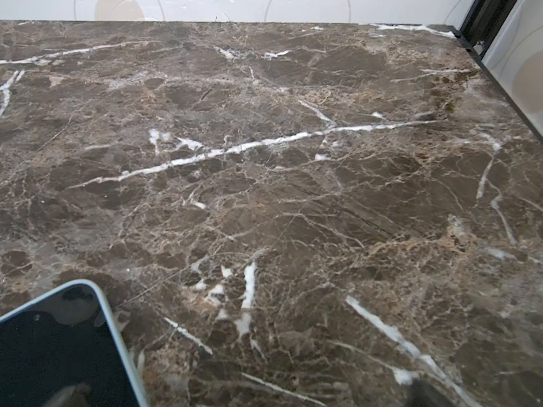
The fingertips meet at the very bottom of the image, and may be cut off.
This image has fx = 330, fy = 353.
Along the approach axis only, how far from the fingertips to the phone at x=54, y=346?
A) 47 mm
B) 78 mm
A)
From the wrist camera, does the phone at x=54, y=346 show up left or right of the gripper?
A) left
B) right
A)
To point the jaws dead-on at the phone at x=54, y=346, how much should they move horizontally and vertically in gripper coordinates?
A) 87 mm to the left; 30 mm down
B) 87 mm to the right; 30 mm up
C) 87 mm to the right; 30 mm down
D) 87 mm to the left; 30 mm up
A)
